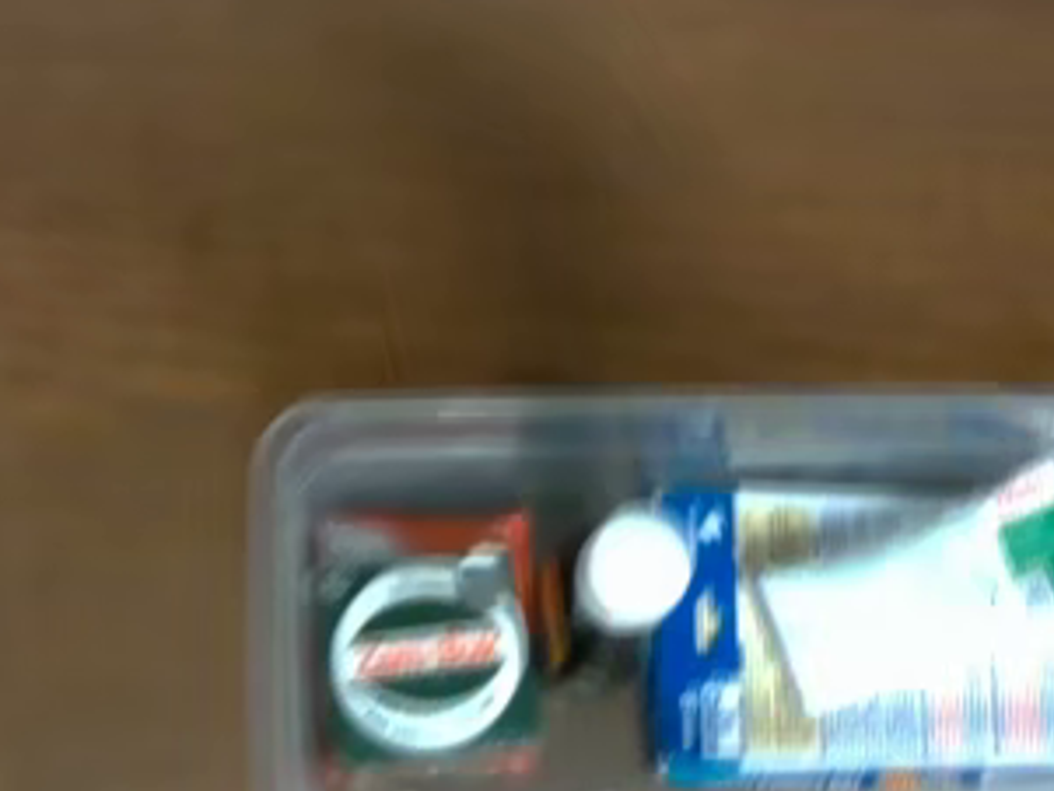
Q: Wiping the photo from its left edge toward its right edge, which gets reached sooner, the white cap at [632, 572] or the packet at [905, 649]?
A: the white cap
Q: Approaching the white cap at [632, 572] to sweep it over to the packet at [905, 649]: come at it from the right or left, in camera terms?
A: left
